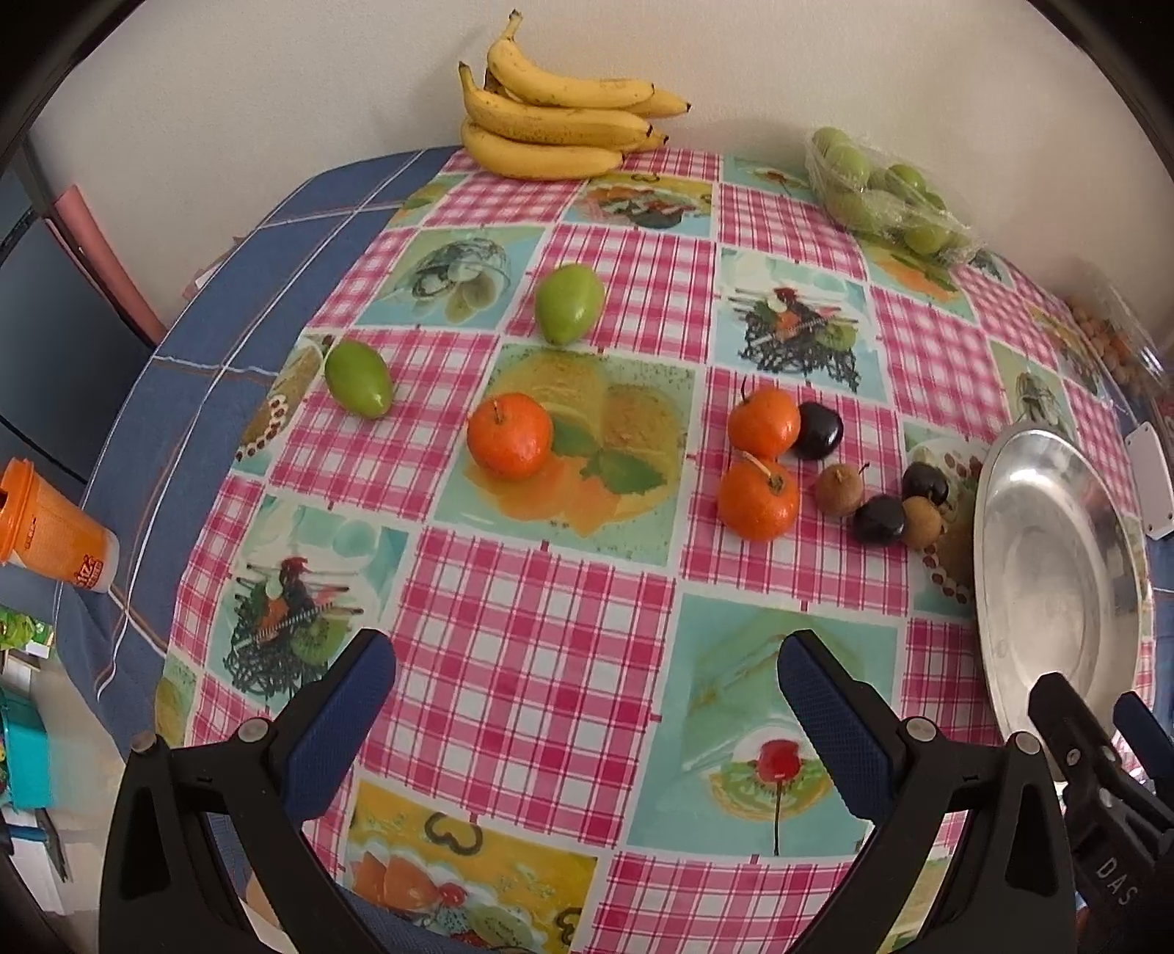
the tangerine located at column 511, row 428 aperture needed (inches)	1.6
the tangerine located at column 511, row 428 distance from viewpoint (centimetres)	19.5
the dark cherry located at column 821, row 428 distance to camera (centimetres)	20.1
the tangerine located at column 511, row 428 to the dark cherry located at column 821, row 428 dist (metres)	0.151
